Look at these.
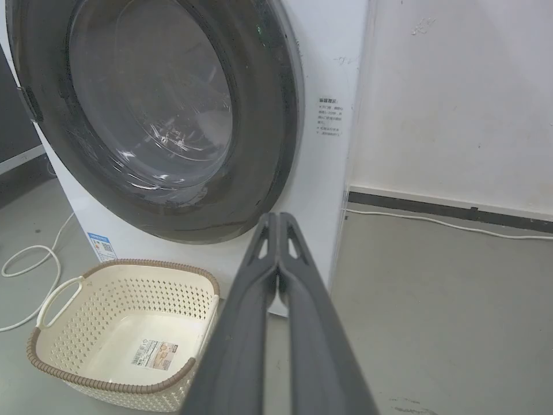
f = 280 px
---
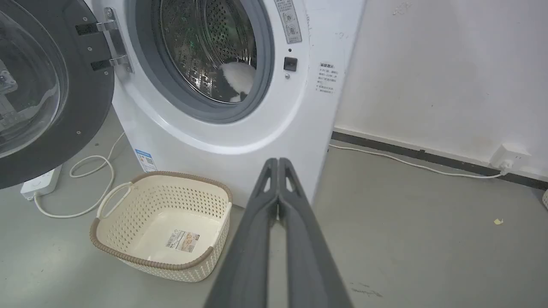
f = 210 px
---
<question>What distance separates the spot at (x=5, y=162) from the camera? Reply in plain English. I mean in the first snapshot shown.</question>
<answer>Depth: 996 millimeters.</answer>
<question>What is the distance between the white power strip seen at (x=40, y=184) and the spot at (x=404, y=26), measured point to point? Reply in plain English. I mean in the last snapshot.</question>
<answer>Around 1372 millimeters.</answer>
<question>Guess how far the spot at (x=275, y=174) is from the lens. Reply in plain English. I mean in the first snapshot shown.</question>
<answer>It's roughly 356 millimeters from the lens.</answer>
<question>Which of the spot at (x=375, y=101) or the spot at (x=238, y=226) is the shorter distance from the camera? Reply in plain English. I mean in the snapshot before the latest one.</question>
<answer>The spot at (x=238, y=226) sits closer.</answer>
